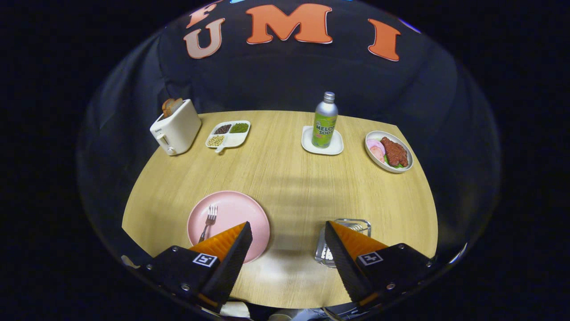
[request] I'd like the distance from the camera to the spot at pixel 281,166. (Unit: millimetres) Just the number.
[reply] 412
[request] In this picture, how far from the camera is the metal fork at 208,221? (Unit: millimetres) Just the number.
[reply] 288
[request] What's the distance from my viewpoint to the soda bottle at 325,120? (Unit: millimetres) Just the number.
[reply] 353
[request] What's the range from the camera to the white toaster at 176,127? (Unit: millimetres) Just the number.
[reply] 377
[request] Where along the depth axis is the table at 285,178, counting from the camera? (Unit: millimetres) Just the number.
[reply] 383
